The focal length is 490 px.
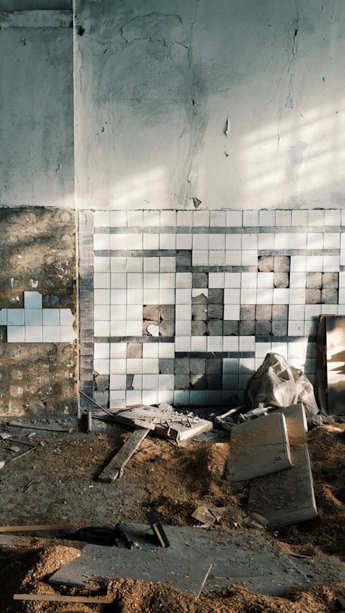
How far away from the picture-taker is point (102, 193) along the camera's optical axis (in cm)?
492

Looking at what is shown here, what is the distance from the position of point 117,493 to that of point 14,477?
2.81 feet

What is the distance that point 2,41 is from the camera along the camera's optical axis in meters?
4.64

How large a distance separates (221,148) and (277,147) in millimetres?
569

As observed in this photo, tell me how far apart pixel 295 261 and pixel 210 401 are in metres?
1.70

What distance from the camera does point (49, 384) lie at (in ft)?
16.2

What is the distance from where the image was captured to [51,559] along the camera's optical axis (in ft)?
7.63

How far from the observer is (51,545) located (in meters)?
2.61

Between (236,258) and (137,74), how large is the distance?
2058 millimetres

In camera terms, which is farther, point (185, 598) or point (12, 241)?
point (12, 241)

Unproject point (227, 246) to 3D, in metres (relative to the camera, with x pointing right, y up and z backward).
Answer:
(0.56, 0.61, -5.00)

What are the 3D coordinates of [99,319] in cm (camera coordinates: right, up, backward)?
(-74, -13, -500)

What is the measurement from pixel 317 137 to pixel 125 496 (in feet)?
12.6

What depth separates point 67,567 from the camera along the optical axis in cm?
233

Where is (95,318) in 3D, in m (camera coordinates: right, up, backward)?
(-0.78, -0.12, -4.99)

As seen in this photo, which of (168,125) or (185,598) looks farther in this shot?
(168,125)

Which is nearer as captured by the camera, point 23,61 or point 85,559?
point 85,559

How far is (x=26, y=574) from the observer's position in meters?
2.22

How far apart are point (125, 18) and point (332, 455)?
4394 millimetres

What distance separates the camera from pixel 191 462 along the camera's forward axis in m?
4.00

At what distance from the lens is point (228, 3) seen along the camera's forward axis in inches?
187
